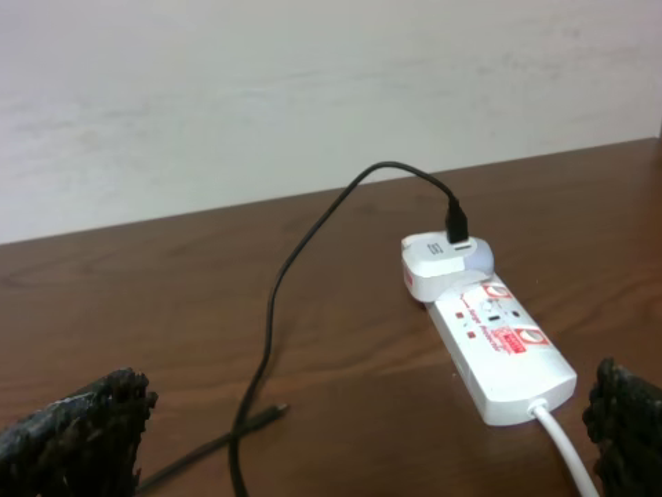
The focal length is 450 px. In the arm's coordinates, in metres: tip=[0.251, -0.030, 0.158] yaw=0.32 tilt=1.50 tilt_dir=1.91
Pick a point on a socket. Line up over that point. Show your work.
Socket: at (499, 340)
Spot straight below the gripper: below the picture
Offset right in the picture ≈ 0.075 m
Offset up in the picture ≈ 0.167 m
Picture right, in the arm's axes = (cos(yaw), sin(yaw)) = (cos(0.32), sin(0.32)) = (0.949, 0.315)
Picture up, in the arm's axes = (-sin(yaw), cos(yaw)) = (-0.315, 0.949)
Move = offset right · picture right + offset up · picture up = 0.075 · (0.949, 0.315) + 0.167 · (-0.315, 0.949) = (0.019, 0.182) m
New position = tip + move = (0.251, -0.030) + (0.019, 0.182) = (0.270, 0.152) m
Distance to move = √(0.019² + 0.182²) = 0.183 m
Lined up already (within 0.02 m)? 0.183 ≥ 0.02, so no
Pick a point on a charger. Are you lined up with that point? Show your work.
Charger: at (440, 268)
Spot straight below the gripper: below the picture
Offset right in the picture ≈ 0.045 m
Offset up in the picture ≈ 0.222 m
Picture right, in the arm's axes = (cos(yaw), sin(yaw)) = (cos(0.32), sin(0.32)) = (0.949, 0.315)
Picture up, in the arm's axes = (-sin(yaw), cos(yaw)) = (-0.315, 0.949)
Move = offset right · picture right + offset up · picture up = 0.045 · (0.949, 0.315) + 0.222 · (-0.315, 0.949) = (-0.027, 0.225) m
New position = tip + move = (0.251, -0.030) + (-0.027, 0.225) = (0.224, 0.195) m
Distance to move = √((-0.027)² + 0.225²) = 0.227 m
Lined up (within 0.02 m)? 0.227 ≥ 0.02, so no
